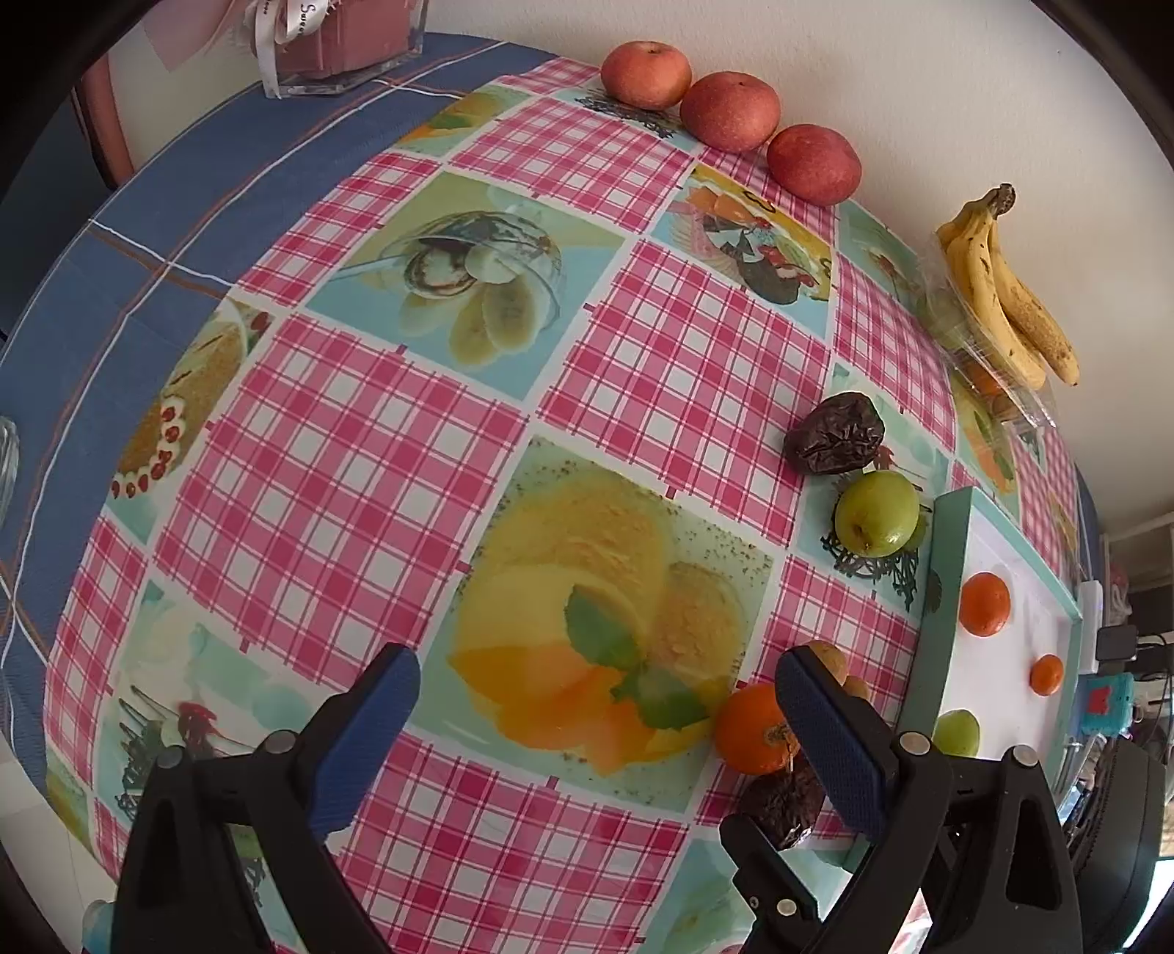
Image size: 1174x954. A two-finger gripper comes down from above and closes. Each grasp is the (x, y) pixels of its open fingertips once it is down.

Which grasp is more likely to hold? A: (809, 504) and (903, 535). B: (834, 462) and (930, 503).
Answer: A

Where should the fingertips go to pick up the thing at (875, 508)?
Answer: [[796, 498], [910, 543]]

